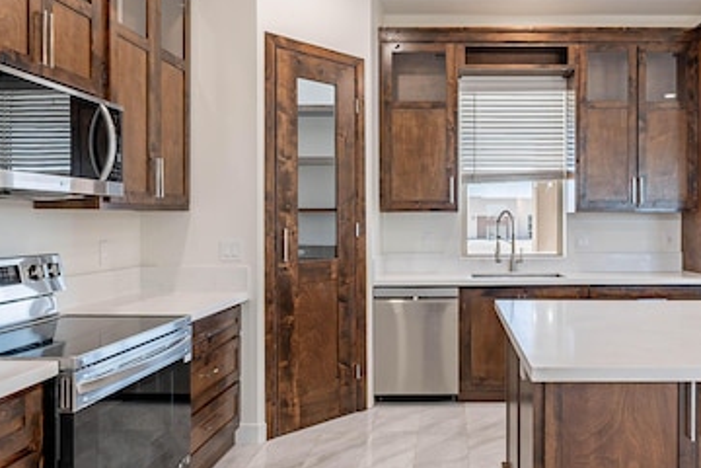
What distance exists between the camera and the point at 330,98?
3978 mm

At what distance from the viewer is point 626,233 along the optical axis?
15.7 ft

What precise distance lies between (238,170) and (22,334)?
1.52m

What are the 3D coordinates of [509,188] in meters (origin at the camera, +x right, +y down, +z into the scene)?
(1.26, -0.36, 4.88)

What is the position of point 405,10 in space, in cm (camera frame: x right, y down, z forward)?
(44, -173, 488)

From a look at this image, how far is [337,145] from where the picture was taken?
4.00 meters

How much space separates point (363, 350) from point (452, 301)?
2.24ft

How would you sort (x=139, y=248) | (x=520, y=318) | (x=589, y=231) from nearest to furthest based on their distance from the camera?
(x=520, y=318)
(x=139, y=248)
(x=589, y=231)

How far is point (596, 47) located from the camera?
443 cm

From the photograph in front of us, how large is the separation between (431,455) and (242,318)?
1285 millimetres

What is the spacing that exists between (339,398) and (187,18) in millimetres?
2411

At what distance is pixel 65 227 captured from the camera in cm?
323

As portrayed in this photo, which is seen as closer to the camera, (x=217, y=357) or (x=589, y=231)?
(x=217, y=357)

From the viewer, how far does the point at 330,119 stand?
397 centimetres

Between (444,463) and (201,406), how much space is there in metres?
1.25

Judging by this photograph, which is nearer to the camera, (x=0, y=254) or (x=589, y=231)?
(x=0, y=254)

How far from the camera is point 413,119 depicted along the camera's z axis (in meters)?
4.59

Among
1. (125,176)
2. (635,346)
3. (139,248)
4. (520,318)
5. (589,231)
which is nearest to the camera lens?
(635,346)

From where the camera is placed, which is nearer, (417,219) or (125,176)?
(125,176)

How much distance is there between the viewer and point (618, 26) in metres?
4.59

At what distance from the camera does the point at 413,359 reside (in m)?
4.35

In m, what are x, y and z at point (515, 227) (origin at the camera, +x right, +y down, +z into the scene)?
(1.30, -0.05, 4.88)

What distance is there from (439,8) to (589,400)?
12.1 ft
